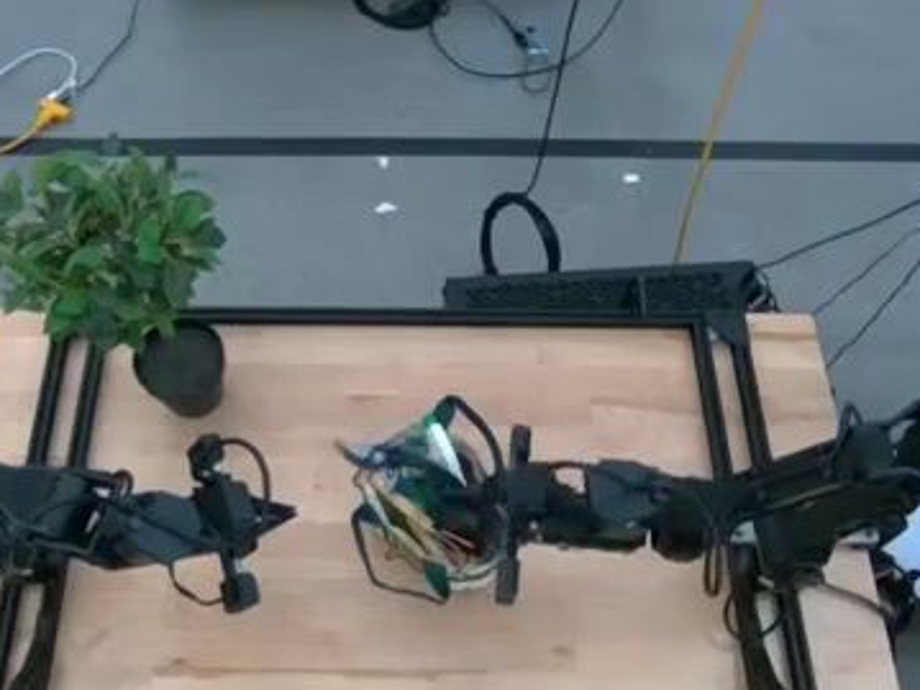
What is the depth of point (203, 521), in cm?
78.4
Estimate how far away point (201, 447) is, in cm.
83.8
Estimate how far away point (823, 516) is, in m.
0.84
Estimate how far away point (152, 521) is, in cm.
70.6
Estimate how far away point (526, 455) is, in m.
0.83
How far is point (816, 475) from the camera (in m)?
0.71
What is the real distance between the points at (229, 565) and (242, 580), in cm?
3.3
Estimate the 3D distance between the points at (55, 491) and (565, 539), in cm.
48.3
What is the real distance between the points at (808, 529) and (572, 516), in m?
0.28
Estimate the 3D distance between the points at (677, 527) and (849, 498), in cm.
18.1
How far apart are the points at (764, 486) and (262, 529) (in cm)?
48.9
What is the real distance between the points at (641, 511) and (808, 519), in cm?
27.1
